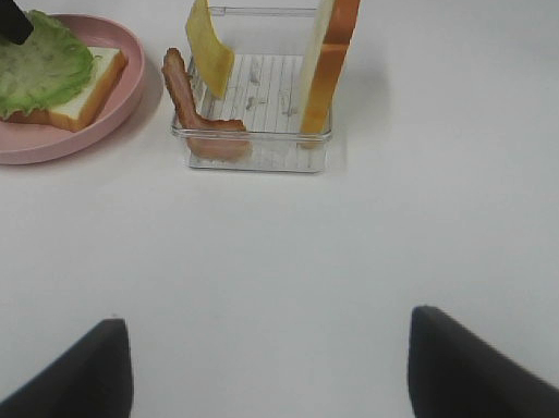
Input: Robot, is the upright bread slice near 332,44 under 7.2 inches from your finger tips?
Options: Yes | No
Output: No
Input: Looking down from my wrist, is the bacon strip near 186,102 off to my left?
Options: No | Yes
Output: Yes
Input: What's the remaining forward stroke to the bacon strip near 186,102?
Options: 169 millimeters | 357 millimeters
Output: 357 millimeters
